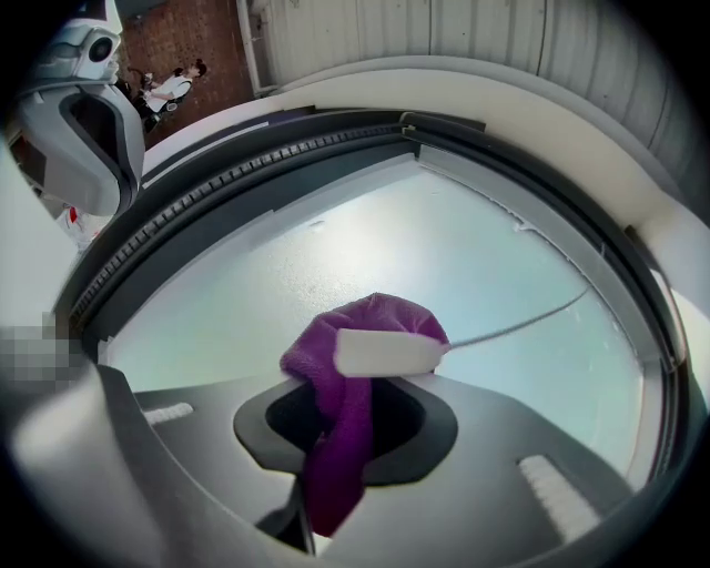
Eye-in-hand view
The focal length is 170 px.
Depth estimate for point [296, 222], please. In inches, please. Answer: 9.0 inches
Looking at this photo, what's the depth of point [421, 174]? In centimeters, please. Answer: 30.8 centimeters
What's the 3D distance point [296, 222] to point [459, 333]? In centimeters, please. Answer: 24.3 centimeters
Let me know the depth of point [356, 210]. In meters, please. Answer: 0.239 meters
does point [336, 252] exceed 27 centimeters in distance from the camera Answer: no
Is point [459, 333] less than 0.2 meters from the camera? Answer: yes
